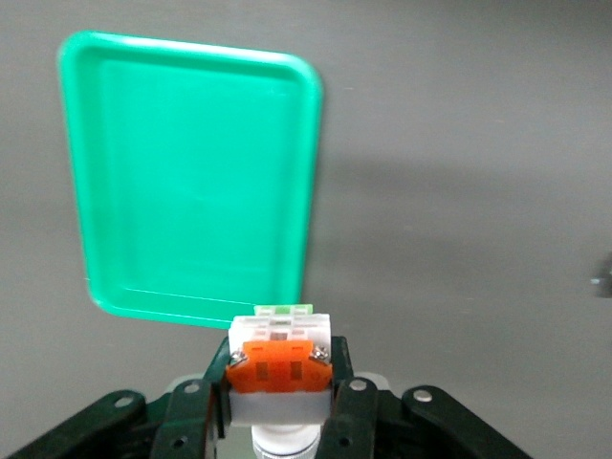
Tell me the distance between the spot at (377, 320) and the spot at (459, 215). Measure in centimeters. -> Straight line: 17.5 cm.
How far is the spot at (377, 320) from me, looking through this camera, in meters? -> It's 0.501 m away.
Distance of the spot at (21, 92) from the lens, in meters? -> Maybe 0.409 m.
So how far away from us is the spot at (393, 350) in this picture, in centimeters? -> I'd estimate 51.9 cm.
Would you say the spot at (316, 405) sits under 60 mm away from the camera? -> no
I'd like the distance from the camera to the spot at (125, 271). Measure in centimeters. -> 48.5 cm from the camera.
